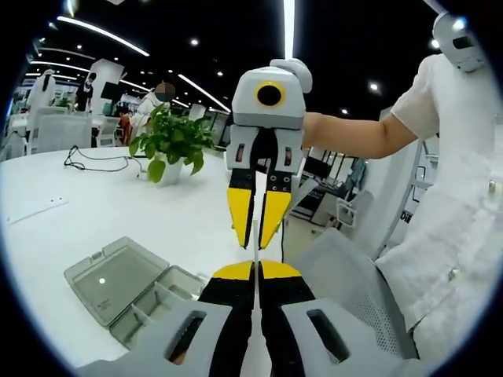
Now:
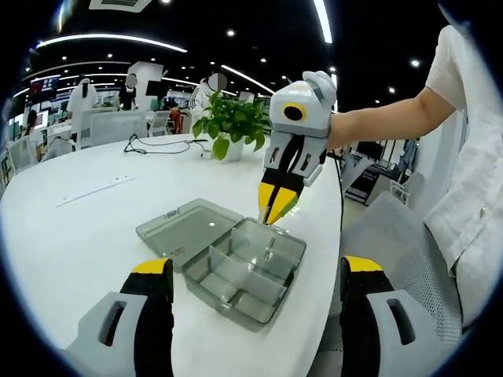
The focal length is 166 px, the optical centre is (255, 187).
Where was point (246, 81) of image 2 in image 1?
[199, 93]
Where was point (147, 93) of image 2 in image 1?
[102, 96]
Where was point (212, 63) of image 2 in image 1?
[170, 71]
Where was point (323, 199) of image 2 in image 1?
hidden
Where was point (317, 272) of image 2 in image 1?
[256, 321]
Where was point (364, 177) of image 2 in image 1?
[309, 196]
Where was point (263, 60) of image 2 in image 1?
[220, 73]
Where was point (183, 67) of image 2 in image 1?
[142, 72]
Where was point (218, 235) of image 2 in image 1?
[141, 288]
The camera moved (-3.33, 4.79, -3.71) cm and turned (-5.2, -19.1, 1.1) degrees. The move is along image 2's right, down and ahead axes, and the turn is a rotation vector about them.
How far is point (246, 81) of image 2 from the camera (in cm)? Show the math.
Match in image 1: (199, 93)
Lens distortion: too large to triangulate
Estimated depth ≈ 488.0 cm
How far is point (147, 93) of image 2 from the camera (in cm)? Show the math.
Match in image 1: (102, 96)
Lens distortion: too large to triangulate
Estimated depth ≈ 260.0 cm
